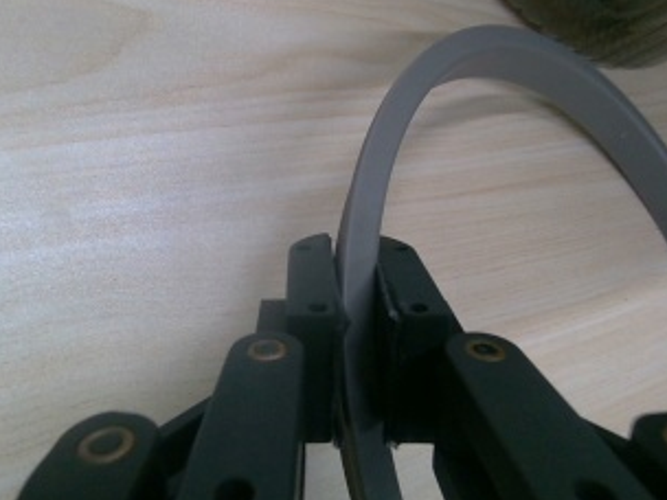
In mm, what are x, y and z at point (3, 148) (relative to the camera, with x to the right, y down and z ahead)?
(-79, -24, 108)

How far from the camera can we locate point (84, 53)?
0.121m

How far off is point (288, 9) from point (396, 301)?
115mm

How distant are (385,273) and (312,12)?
10.8 cm

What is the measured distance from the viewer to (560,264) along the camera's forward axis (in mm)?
184

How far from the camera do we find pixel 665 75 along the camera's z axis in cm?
24.7

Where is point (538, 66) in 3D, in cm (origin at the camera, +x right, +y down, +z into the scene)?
(7.3, -6.6, 17.5)

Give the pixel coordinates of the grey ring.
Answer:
(543, 126)

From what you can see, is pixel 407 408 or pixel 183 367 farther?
pixel 183 367

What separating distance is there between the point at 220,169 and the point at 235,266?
0.028 meters

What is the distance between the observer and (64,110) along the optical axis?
0.380 feet

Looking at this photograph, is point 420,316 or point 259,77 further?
point 259,77

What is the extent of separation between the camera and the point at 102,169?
0.384 feet

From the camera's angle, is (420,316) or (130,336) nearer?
(420,316)

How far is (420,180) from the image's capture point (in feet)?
0.532

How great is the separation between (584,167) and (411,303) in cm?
15.8

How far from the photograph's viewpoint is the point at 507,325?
166 millimetres

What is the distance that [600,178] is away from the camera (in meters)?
0.206
